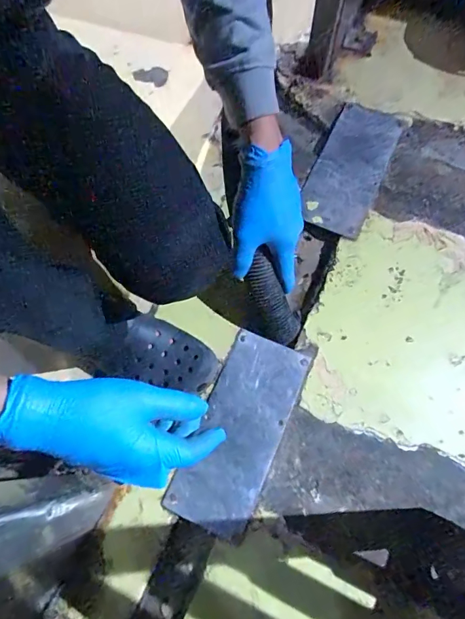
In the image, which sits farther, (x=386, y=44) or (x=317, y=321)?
(x=386, y=44)

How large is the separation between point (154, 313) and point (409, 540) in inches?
17.55

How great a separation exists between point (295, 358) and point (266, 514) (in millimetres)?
204

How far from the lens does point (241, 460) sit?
52.5 centimetres

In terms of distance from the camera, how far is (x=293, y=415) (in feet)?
1.789

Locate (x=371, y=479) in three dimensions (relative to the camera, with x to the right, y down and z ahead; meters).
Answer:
(0.179, 0.219, 0.517)

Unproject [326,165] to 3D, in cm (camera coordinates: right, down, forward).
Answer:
(16.2, -24.9, 69.4)

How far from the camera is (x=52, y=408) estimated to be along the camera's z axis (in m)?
0.308

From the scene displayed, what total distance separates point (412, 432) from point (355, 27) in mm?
769

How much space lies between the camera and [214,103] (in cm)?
77.3

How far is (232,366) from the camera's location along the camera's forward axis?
0.572 m

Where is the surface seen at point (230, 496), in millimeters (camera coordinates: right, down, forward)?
(-3, 238, 510)

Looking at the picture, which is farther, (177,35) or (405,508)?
(177,35)

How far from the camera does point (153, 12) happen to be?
77.3 cm

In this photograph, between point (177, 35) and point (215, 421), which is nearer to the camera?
point (215, 421)

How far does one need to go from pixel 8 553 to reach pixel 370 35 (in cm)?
103.4

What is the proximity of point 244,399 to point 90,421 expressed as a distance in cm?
26.9

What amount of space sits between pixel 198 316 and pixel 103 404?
27.7 cm

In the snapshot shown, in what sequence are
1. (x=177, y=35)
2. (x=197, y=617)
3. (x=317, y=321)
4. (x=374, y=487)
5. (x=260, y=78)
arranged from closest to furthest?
(x=260, y=78) < (x=197, y=617) < (x=374, y=487) < (x=317, y=321) < (x=177, y=35)

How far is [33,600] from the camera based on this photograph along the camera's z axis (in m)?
0.473

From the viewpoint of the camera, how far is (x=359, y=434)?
529 millimetres

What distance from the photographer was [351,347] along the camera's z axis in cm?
57.6

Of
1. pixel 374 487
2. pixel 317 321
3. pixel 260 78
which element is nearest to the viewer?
pixel 260 78
